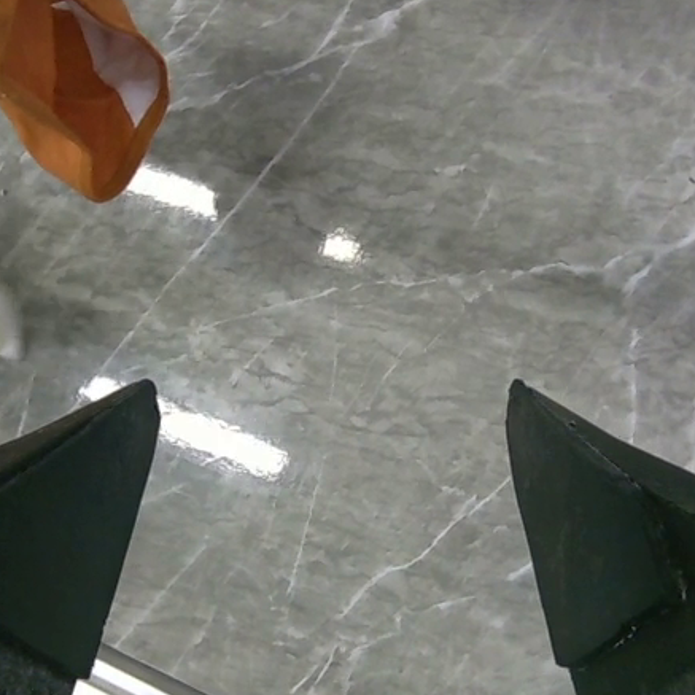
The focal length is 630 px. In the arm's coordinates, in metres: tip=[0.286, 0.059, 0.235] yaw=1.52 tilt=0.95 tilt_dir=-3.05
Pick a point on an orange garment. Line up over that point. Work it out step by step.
Orange garment: pixel (50, 27)
Spot straight below the gripper: (421, 374)
Gap right in the picture: about -0.144 m
Gap up in the picture: about 0.152 m
Picture right, in the arm's axes = (cos(yaw), sin(yaw)) = (cos(1.52), sin(1.52)) = (0.051, 0.999)
Picture up, in the arm's axes = (-sin(yaw), cos(yaw)) = (-0.999, 0.051)
Move = gap right * picture right + gap up * picture up = -0.144 * (0.051, 0.999) + 0.152 * (-0.999, 0.051) = (-0.159, -0.136) m
Target = tip + move = (0.286, 0.059) + (-0.159, -0.136) = (0.127, -0.077) m
Length of the move = sqrt((-0.159)^2 + (-0.136)^2) = 0.209 m
Lined up before the move (within 0.02 m)? 0.209 >= 0.02, so no
